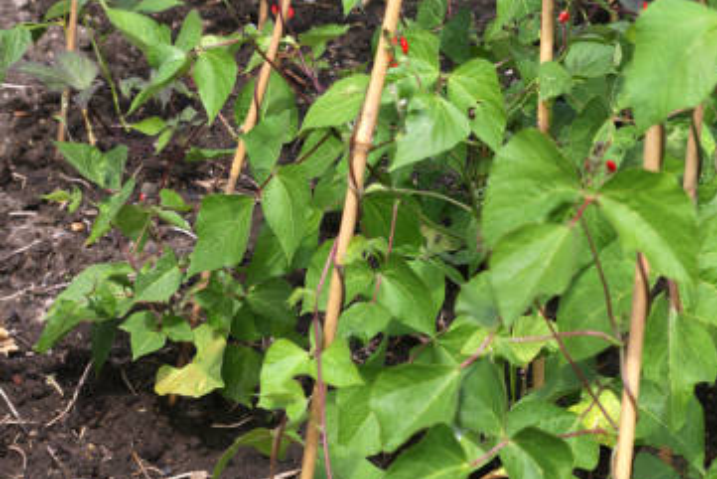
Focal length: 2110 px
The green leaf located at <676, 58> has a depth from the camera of 169 cm.
